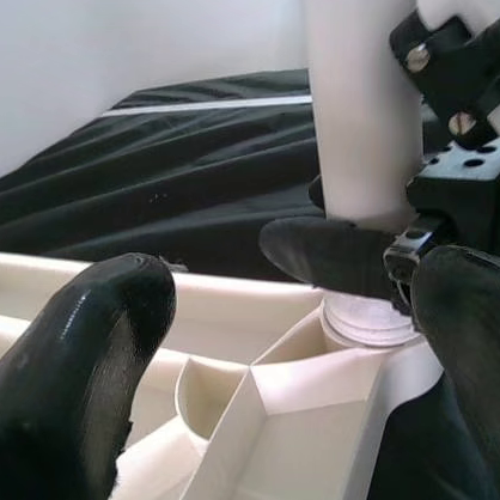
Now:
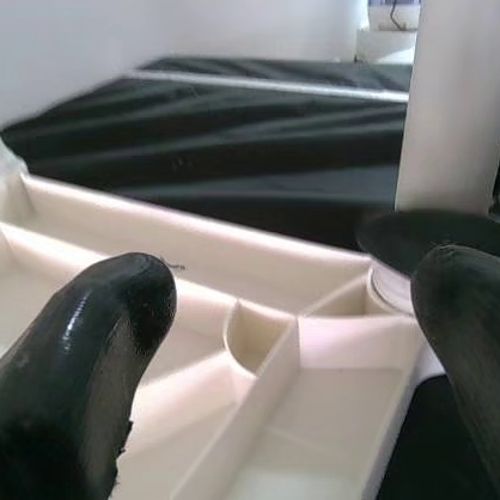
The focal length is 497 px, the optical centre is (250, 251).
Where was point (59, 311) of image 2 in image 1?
on the gripper
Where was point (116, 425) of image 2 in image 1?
on the gripper
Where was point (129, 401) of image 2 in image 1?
on the gripper
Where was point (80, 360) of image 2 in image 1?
on the gripper
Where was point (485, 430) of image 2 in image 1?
on the gripper
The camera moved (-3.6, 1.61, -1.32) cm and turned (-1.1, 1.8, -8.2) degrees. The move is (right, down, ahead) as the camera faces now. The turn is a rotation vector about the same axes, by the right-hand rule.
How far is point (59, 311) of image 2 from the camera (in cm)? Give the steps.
In image 1: it moves with the camera, so can't triangulate
Depth by eye ≈ 7.0 cm
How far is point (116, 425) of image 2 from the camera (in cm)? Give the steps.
In image 1: it moves with the camera, so can't triangulate
Depth by eye ≈ 7.1 cm
